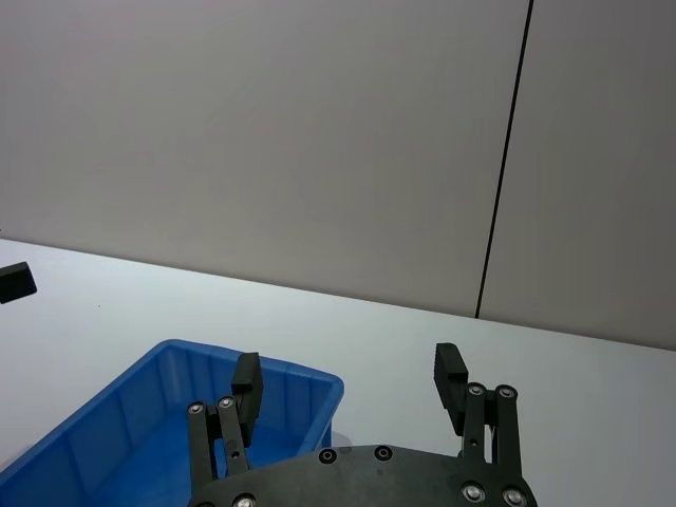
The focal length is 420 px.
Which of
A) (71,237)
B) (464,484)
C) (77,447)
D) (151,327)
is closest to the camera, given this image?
(464,484)

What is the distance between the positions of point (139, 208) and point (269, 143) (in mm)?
261

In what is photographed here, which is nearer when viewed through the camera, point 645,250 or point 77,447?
point 77,447

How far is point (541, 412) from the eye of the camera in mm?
411

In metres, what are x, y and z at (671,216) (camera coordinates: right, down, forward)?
(0.372, -0.042, 0.457)

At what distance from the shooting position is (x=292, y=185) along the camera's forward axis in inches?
22.95

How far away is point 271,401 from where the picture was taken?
36.9 cm

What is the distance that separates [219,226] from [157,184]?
11.7 centimetres

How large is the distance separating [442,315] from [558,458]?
235 millimetres

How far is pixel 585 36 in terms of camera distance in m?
0.423

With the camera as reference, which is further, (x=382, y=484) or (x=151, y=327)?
(x=151, y=327)

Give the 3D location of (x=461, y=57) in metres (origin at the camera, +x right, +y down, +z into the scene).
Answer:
(0.141, -0.222, 0.466)

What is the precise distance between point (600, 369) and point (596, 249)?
0.139m

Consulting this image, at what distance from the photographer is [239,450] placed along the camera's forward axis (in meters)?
0.120

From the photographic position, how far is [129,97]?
603 mm

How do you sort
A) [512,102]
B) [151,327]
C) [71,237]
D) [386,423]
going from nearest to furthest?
[386,423] → [512,102] → [151,327] → [71,237]

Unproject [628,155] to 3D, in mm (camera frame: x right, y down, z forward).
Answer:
(319, -107, 449)

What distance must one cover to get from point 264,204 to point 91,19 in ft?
1.139

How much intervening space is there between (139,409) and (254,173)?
1.142 feet

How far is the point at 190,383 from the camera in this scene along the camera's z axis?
1.283 feet

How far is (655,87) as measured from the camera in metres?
0.420

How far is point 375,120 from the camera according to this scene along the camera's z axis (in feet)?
1.702
